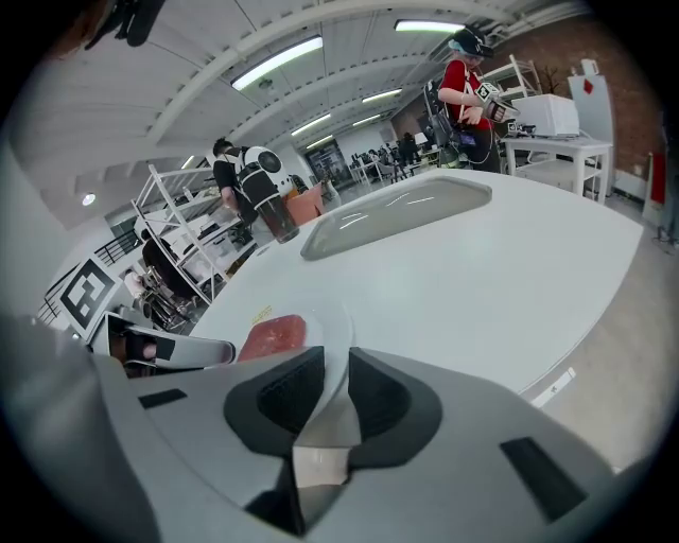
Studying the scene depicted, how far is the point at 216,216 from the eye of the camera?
183.8cm

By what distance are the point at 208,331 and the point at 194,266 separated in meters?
1.93

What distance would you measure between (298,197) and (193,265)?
147.9 cm

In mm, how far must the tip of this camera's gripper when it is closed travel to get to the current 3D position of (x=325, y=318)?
53

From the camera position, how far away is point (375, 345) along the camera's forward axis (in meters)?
0.12

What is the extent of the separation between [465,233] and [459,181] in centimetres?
22.8

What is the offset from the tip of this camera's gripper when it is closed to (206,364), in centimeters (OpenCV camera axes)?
(-12.1, 4.0, 0.9)

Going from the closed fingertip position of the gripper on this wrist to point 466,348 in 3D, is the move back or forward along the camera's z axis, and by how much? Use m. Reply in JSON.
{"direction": "back", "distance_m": 0.023}

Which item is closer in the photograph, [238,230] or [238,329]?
[238,329]

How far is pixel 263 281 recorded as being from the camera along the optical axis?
32.0cm

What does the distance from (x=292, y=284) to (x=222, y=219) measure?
2.34 m

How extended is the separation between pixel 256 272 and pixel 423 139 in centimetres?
321.3

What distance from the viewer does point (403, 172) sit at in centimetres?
248.8

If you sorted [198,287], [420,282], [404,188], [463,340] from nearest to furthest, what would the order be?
[463,340], [420,282], [404,188], [198,287]

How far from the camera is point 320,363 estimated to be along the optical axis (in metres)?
0.10

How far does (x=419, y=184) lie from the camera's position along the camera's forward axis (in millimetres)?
394

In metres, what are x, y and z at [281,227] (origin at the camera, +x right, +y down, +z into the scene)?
(-0.176, -0.129, 0.474)

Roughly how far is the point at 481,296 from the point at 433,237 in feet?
0.35

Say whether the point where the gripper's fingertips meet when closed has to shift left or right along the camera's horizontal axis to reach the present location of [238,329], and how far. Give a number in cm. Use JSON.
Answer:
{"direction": "left", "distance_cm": 14.8}

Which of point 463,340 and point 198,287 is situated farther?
point 198,287

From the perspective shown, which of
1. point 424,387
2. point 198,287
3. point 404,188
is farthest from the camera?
point 198,287

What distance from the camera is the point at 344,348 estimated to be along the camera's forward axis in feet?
0.41

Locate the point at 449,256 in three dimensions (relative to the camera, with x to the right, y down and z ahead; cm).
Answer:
(11.9, -1.4, 15.2)

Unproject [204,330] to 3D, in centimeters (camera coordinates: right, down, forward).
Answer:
(-28.4, 13.1, 26.9)

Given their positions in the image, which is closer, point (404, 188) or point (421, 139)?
point (404, 188)

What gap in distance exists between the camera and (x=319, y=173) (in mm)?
4743

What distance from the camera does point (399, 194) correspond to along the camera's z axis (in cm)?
38.4
